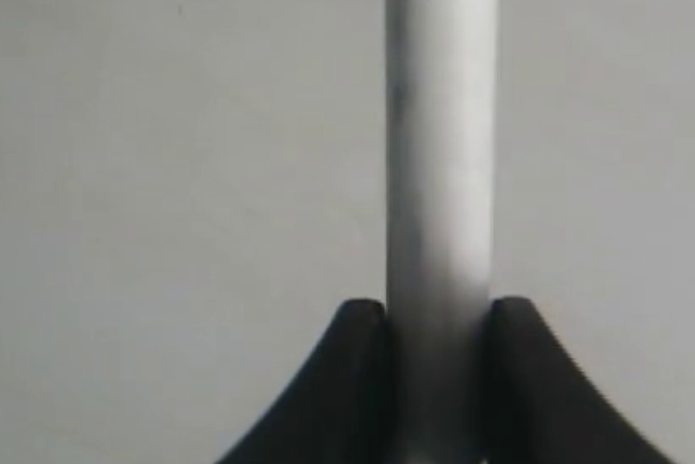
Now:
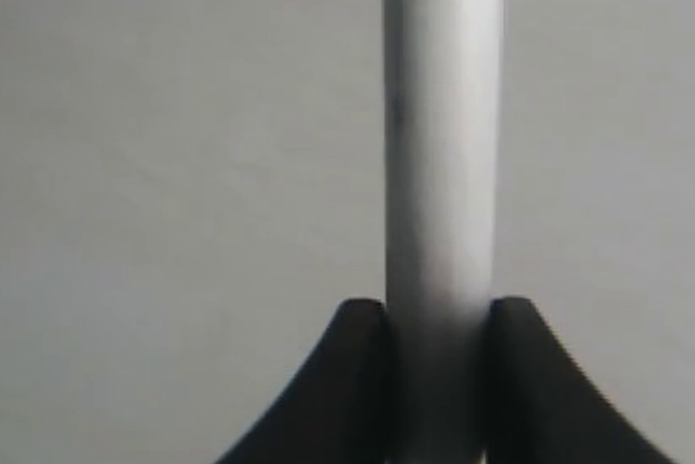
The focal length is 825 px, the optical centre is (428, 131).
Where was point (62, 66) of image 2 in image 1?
[178, 80]
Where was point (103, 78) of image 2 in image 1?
[219, 96]
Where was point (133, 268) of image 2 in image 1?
[230, 296]
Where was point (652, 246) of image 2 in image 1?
out of view
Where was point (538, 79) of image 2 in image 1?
[684, 150]
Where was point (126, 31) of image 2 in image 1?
[248, 50]
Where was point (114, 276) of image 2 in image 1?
[210, 302]
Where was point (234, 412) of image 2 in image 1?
hidden
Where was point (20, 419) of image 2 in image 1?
[100, 433]
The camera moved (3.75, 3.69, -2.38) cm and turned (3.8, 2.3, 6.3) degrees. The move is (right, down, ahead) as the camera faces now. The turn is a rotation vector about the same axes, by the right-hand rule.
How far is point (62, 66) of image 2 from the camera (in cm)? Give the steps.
Same point in image 1: (178, 80)
Lens distortion: small
Without the rotation = (178, 80) rotated by (-3.8, -2.3, -6.3) degrees = (141, 164)
Parallax in y = 164 - 66 = 98 px
Pixels from centre = 164 - 131 = 33 px
Depth = (focal length · move down - pixels from centre · move ahead) / parallax = (825 · 3.69 - 33 · (-2.38)) / 98 = (3044.25 - (-78.54)) / 98 = 3122.79 / 98 = 31.9 cm
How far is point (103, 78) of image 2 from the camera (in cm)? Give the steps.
Same point in image 1: (219, 96)
Lens distortion: small
Without the rotation = (219, 96) rotated by (-3.8, -2.3, -6.3) degrees = (184, 176)
Parallax in y = 176 - 78 = 98 px
Pixels from centre = 176 - 131 = 45 px
Depth = (focal length · move down - pixels from centre · move ahead) / parallax = (825 · 3.69 - 45 · (-2.38)) / 98 = (3044.25 - (-107.1)) / 98 = 3151.35 / 98 = 32.2 cm
